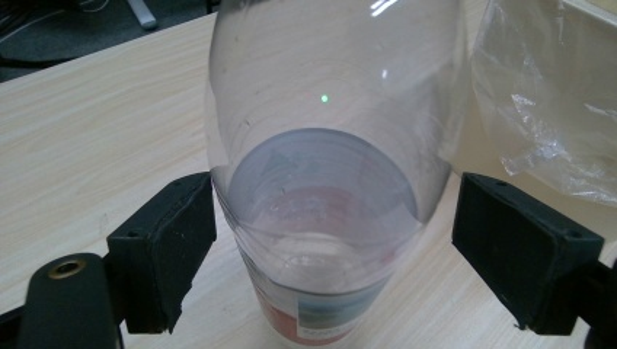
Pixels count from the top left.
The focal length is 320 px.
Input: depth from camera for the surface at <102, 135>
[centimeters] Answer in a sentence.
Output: From where the picture was taken, the surface at <102, 135> is about 28.5 centimeters away.
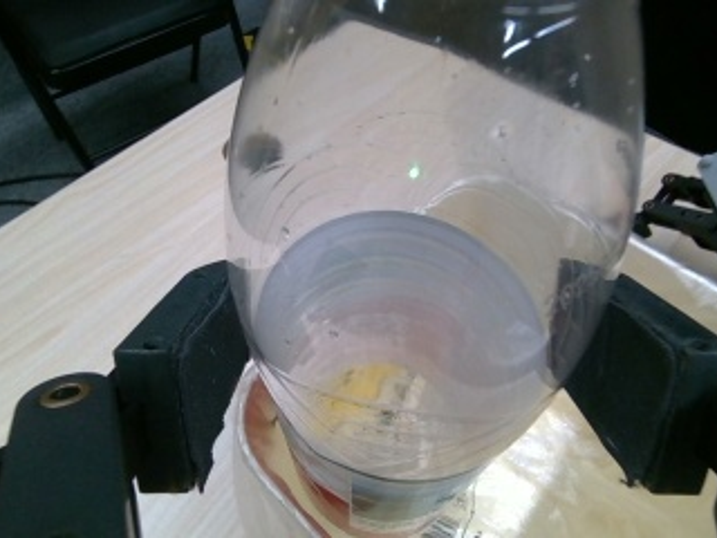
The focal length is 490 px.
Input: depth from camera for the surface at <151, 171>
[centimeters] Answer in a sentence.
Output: From where the picture was taken, the surface at <151, 171> is about 41.5 centimeters away.
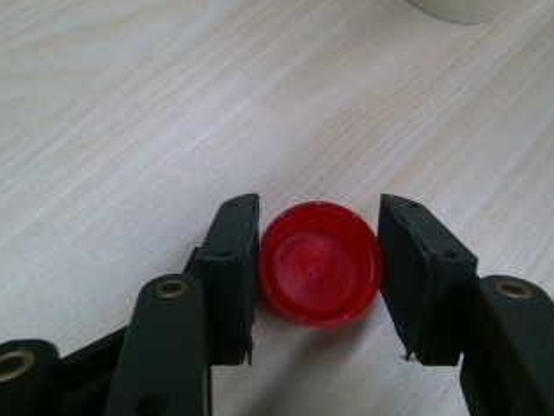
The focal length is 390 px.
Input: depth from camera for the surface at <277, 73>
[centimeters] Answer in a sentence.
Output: From where the picture was taken, the surface at <277, 73> is about 14.4 centimeters away.
